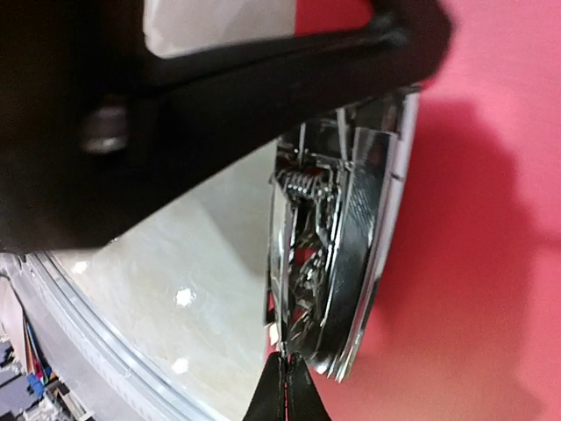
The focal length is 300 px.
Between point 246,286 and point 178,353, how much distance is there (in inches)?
3.09

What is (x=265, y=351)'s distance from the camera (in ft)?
0.36

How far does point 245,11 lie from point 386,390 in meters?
0.13

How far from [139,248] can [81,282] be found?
0.11m

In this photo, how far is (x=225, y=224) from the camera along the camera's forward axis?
0.333 ft

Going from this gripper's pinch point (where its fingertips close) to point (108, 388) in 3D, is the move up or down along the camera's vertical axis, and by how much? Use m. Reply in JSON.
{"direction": "down", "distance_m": 0.147}

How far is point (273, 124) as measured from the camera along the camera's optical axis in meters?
0.04

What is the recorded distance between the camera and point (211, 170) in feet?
0.13

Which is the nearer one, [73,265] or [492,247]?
[492,247]

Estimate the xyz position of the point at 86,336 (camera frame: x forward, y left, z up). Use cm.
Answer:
(22.6, 18.6, -12.1)

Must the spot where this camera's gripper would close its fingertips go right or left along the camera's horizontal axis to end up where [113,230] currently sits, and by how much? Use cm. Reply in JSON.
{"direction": "left", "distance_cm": 2.4}

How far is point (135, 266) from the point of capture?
0.14 meters

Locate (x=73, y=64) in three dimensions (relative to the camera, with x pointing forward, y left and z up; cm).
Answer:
(2.5, 2.3, 1.6)

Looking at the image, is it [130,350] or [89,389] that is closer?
[130,350]

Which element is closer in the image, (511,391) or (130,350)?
(511,391)

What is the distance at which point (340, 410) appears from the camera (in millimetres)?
98

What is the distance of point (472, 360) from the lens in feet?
0.22

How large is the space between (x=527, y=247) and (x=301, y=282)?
5.9 centimetres

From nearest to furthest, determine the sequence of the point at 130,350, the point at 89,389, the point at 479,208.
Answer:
the point at 479,208
the point at 130,350
the point at 89,389

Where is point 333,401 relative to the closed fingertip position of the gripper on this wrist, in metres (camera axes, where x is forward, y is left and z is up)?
(0.005, -0.019, -0.022)

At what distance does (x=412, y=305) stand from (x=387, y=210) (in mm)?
29

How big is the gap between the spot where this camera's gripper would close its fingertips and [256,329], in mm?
21

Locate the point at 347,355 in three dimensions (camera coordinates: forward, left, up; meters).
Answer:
(0.081, -0.020, -0.044)

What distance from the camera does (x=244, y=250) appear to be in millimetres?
100

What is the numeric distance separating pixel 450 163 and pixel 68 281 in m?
0.28

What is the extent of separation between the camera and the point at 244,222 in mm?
97

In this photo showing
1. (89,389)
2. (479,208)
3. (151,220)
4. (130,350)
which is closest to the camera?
(479,208)
